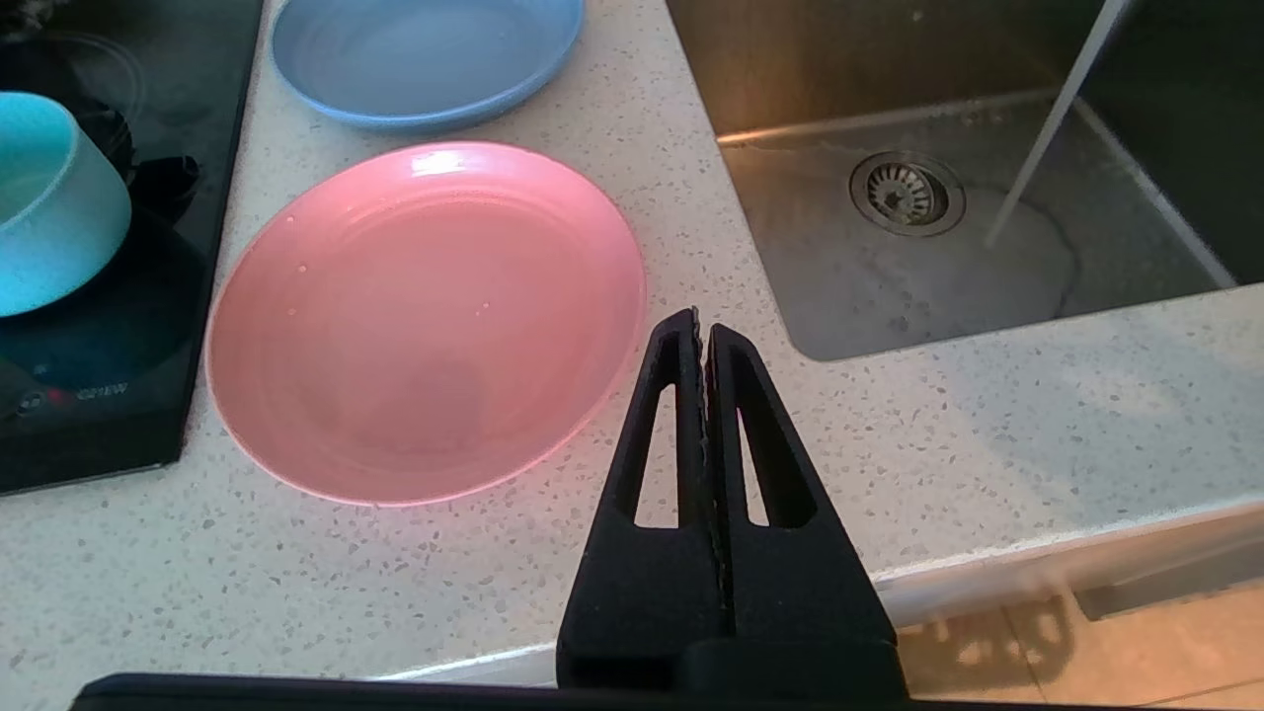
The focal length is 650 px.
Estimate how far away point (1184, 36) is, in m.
0.611
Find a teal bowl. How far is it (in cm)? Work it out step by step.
Location: (63, 191)
Edge pixels: (65, 109), (65, 295)
Span in pixels = 295 − 109 = 186 px
Real span ≈ 9.0 cm
Depth = focal length × real span / span in pixels = 650 × 9.0 / 186 = 31.5 cm
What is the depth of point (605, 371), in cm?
28.2
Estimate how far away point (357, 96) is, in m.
0.399
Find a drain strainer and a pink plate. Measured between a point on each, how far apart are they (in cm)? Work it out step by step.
Drain strainer: pixel (906, 189), depth ≈ 68.1 cm
Pink plate: pixel (428, 317), depth ≈ 31.6 cm
Offset across the image ≈ 41.8 cm
Depth offset = 68.1 − 31.6 = 36.5 cm
Total distance = √(offset across the image² + depth offset²) = √(41.8² + 36.5²) = 55.5 cm
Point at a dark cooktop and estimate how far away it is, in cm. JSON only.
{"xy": [142, 62], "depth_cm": 42.5}
